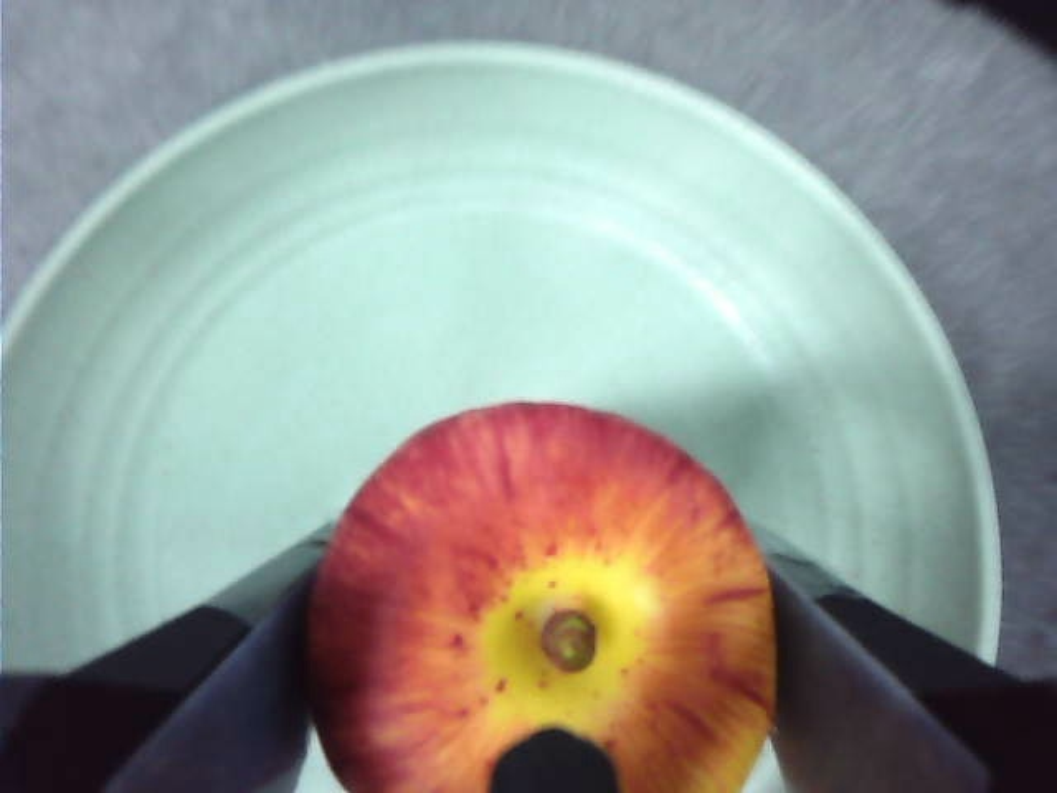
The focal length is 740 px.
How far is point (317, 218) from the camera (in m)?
0.185
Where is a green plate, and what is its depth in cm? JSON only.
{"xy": [417, 235], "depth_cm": 18.2}
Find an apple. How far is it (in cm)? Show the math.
Position in the image: (540, 569)
Endpoints: (311, 598), (770, 598)
Apparent span = 770 - 311 = 459 px
Real span: about 6.0 cm
Depth = focal length * real span / apparent span = 740 * 6.0 / 459 = 9.7 cm
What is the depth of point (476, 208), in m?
0.183
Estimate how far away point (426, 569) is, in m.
0.095
